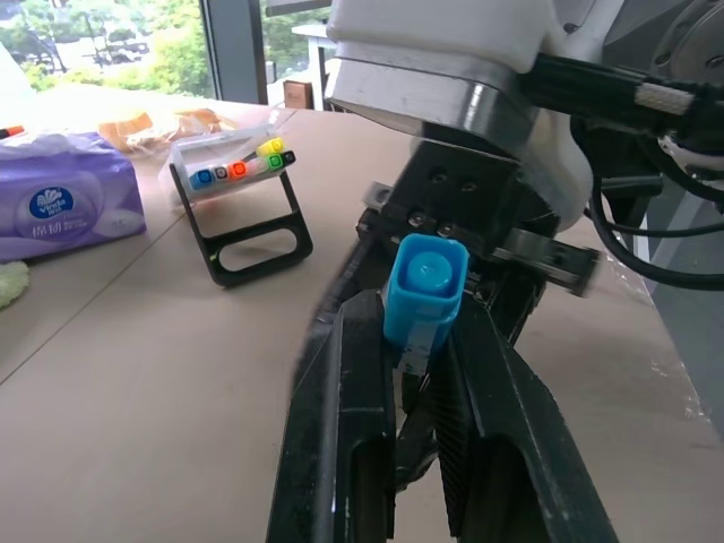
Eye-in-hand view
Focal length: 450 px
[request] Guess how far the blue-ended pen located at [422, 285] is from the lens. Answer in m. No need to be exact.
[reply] 0.07
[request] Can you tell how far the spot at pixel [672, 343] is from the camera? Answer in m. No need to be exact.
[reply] 0.28
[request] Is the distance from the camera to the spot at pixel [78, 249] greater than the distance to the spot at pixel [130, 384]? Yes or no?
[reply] Yes
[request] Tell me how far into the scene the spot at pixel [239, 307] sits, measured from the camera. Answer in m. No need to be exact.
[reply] 0.29
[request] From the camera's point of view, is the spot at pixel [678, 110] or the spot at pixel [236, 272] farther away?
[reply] spot at pixel [236, 272]
